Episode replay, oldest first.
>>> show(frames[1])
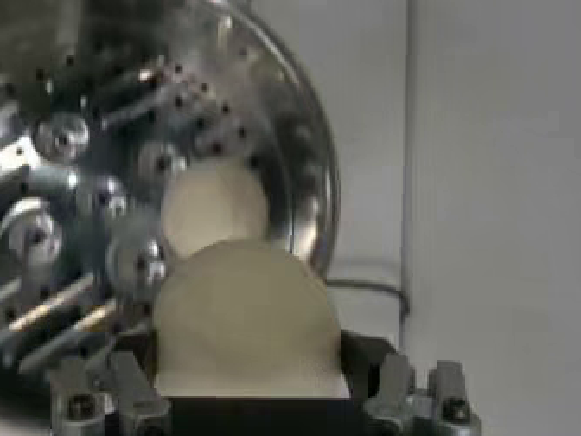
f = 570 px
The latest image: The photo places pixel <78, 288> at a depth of 0.364 m.
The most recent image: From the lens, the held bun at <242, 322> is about 0.226 m away.
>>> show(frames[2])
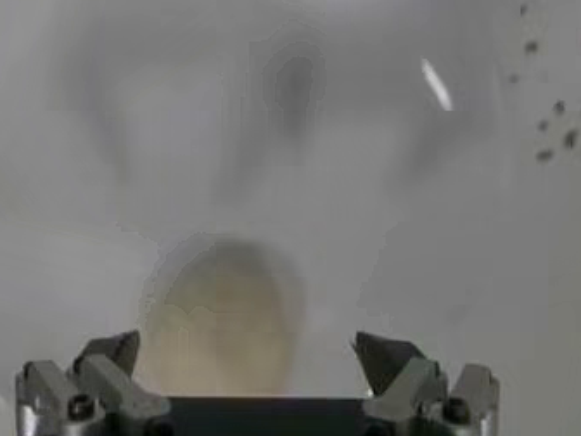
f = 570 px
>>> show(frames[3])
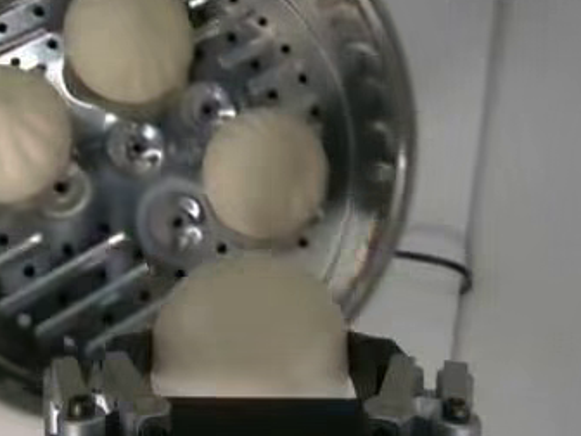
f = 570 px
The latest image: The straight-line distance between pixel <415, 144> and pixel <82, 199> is 0.193 m.
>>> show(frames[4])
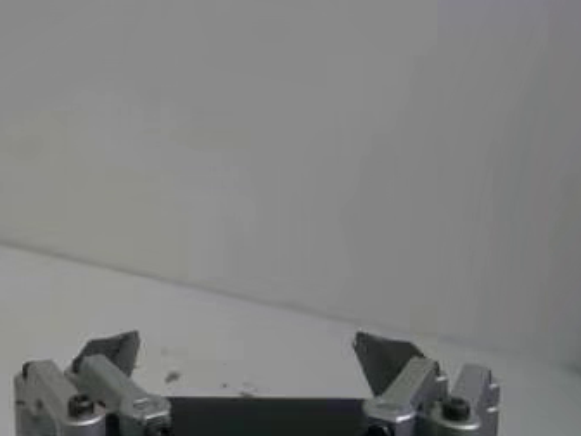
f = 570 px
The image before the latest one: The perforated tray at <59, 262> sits 0.319 m from the camera.
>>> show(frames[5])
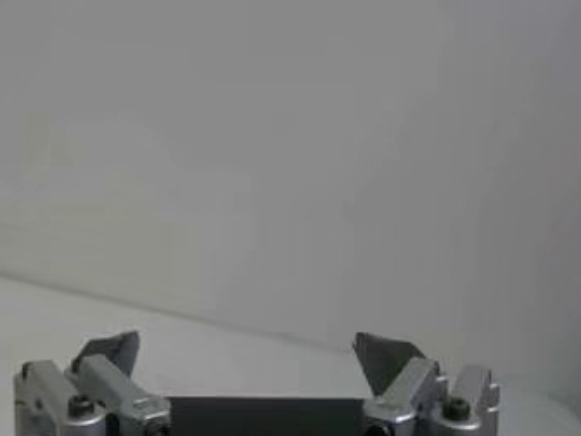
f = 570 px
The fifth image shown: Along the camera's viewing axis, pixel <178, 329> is 0.544 m out.
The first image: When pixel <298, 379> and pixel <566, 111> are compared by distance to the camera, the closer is pixel <298, 379>.
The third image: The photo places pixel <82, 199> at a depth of 0.327 m.
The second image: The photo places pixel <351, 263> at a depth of 0.338 m.
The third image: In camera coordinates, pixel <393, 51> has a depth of 0.314 m.
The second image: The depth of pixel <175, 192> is 0.309 m.
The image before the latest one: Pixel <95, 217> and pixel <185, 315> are 0.139 m apart.
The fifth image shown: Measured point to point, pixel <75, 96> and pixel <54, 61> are 0.038 m apart.
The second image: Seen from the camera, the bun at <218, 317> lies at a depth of 0.319 m.
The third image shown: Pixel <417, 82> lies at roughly 0.575 m from the camera.
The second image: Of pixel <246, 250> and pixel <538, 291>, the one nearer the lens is pixel <246, 250>.
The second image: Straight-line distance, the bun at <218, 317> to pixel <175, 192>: 0.074 m.
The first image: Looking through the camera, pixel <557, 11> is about 0.500 m away.
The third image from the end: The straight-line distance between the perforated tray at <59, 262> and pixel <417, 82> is 0.398 m.
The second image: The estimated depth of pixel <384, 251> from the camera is 0.341 m.
